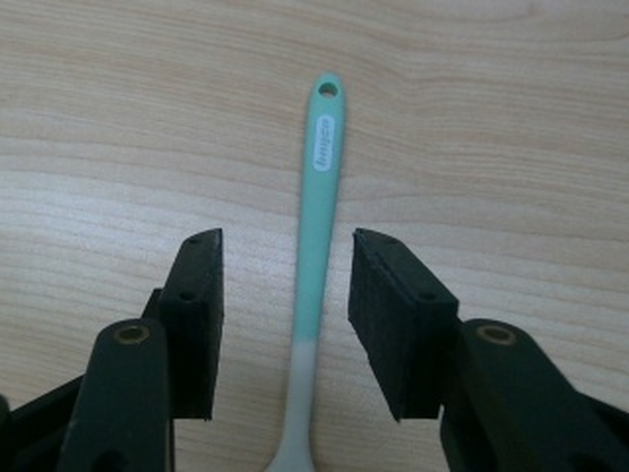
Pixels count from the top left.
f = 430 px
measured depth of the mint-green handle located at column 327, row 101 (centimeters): 18
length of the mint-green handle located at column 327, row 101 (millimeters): 109
